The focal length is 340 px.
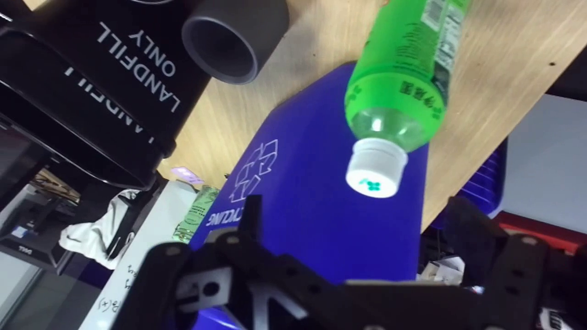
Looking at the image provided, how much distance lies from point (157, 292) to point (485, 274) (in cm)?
11.8

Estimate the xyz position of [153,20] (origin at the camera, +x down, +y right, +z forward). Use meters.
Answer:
(-0.157, -0.149, 0.362)

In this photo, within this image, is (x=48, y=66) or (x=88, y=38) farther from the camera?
(x=88, y=38)

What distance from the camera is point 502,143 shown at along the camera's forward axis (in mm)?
1000

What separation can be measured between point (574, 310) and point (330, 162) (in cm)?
21.5

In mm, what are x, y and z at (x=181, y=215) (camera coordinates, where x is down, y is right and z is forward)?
(144, -330, 999)

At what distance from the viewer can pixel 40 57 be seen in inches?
11.24

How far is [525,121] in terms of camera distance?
1.060m

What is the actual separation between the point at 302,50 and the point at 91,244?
2.238 metres

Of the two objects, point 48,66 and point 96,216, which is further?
point 96,216

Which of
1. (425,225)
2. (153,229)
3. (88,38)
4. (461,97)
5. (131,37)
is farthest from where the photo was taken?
(153,229)

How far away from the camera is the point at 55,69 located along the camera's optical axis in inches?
11.52

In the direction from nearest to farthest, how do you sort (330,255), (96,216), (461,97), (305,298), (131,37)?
(305,298) < (330,255) < (131,37) < (461,97) < (96,216)

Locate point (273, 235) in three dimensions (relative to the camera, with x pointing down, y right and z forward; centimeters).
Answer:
(5.7, -1.6, 27.5)

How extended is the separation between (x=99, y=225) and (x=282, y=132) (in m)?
2.187

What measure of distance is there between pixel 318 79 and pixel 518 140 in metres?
0.870

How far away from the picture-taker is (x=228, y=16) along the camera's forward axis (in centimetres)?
31.4

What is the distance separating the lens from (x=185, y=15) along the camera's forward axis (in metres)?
0.390

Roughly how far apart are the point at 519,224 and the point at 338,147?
0.817 metres

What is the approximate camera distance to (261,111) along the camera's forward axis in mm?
545

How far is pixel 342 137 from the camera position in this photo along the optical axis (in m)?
0.326

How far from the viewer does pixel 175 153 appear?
83.3cm

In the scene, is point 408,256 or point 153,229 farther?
point 153,229
